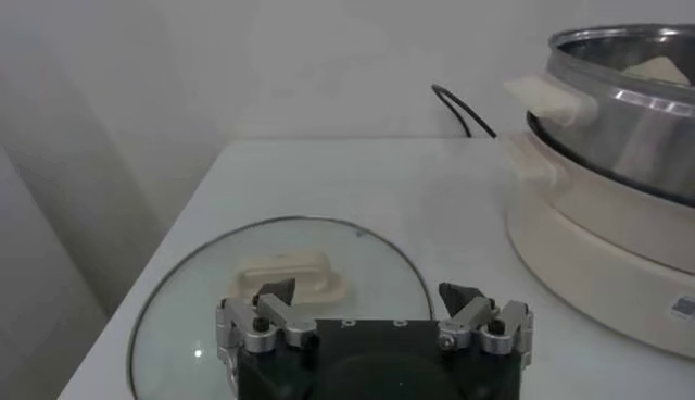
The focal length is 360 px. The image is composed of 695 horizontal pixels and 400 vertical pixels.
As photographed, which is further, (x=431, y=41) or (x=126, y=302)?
(x=431, y=41)

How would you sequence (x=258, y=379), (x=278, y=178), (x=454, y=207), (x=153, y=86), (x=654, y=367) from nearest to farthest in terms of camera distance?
(x=258, y=379) → (x=654, y=367) → (x=454, y=207) → (x=278, y=178) → (x=153, y=86)

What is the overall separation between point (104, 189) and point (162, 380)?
56.5 cm

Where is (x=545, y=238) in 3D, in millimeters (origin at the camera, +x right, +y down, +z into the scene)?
(196, 37, 356)

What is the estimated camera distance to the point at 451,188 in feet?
1.738

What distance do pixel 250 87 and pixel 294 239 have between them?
12.56 inches

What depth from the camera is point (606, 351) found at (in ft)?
1.031

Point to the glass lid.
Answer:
(207,314)

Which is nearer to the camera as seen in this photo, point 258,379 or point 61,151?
point 258,379

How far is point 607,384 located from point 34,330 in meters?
0.804

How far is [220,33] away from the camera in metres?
0.559

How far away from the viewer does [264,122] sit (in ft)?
2.108

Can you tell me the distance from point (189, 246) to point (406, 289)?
0.259 metres

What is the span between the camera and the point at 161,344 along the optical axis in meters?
0.314

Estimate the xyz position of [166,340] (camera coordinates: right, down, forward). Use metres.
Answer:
(-0.163, 0.124, 0.316)

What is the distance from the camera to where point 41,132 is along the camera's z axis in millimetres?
639

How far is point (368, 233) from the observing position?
0.439m

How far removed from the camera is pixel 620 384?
291mm
